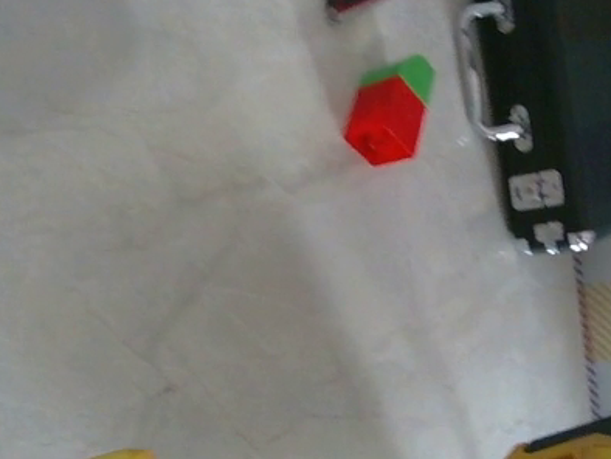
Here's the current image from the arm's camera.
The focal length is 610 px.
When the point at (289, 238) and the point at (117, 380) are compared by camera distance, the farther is the point at (289, 238).
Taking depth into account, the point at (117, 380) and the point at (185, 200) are 8.2 centimeters apart.
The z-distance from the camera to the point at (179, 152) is 27.7 centimeters.
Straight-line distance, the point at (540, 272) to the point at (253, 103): 35.0 centimeters.
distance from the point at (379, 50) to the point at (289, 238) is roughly 15.4 centimeters
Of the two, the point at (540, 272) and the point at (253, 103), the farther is the point at (540, 272).
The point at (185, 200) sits 27.7 centimeters from the camera.
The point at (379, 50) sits 39.7 centimeters from the camera.
